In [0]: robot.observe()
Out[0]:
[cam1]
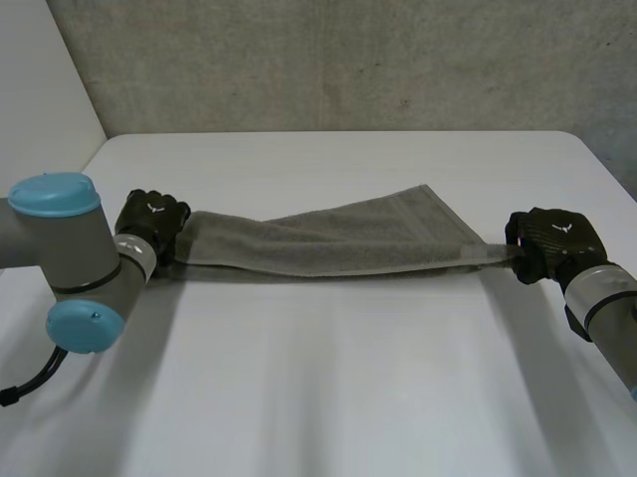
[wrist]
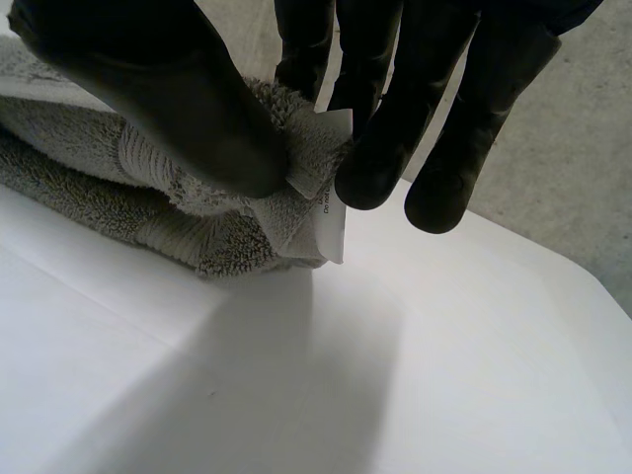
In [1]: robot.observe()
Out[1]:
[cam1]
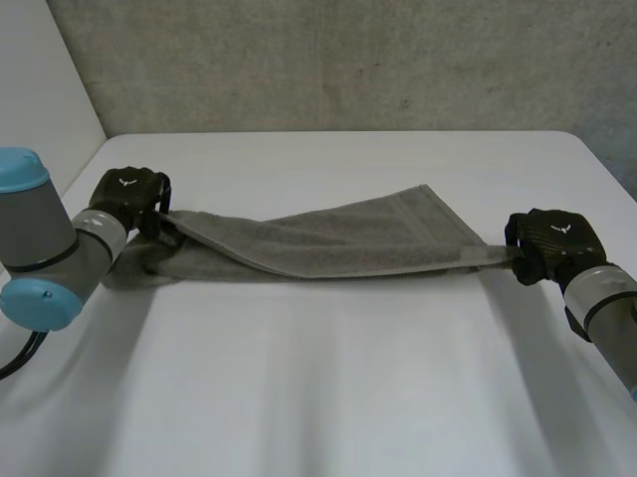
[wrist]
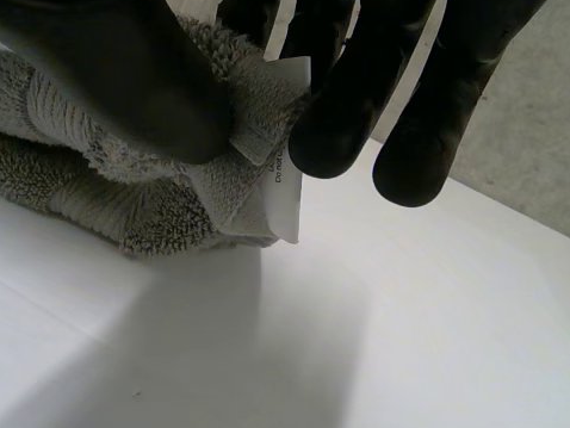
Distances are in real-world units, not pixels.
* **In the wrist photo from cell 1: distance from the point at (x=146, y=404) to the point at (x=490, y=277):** 31.0 cm
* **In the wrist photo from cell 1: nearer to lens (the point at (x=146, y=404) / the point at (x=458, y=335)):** The point at (x=146, y=404)
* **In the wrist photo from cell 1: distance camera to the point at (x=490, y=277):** 38.2 cm
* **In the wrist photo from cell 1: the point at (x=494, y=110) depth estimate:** 60.8 cm
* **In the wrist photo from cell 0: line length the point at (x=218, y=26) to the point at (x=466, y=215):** 52.4 cm
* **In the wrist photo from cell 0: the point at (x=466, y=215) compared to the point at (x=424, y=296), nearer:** The point at (x=424, y=296)
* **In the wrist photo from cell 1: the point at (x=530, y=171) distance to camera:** 62.2 cm
